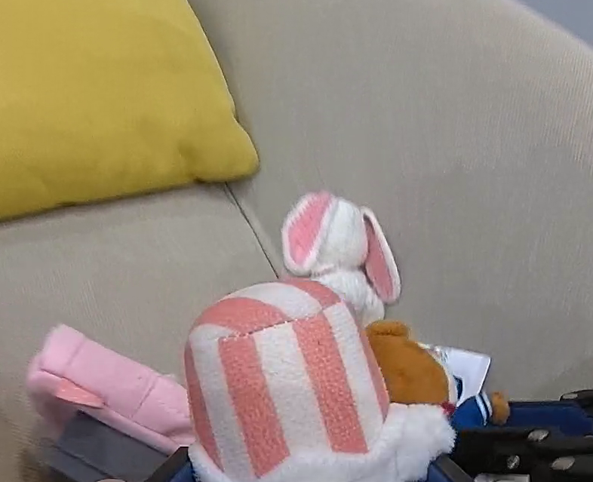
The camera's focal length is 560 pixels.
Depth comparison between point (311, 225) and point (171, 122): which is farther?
Point (171, 122), it's more distant.

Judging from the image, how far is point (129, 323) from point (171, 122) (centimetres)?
Around 19.0 centimeters, point to point.

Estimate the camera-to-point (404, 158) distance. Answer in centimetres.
It's roughly 42.8 centimeters from the lens.

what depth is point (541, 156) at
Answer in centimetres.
Maybe 35.4 centimeters.

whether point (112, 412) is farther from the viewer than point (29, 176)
No.

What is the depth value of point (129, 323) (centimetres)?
Close to 38.8 centimeters.

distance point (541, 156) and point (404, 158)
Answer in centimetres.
Estimated: 11.1 centimeters.

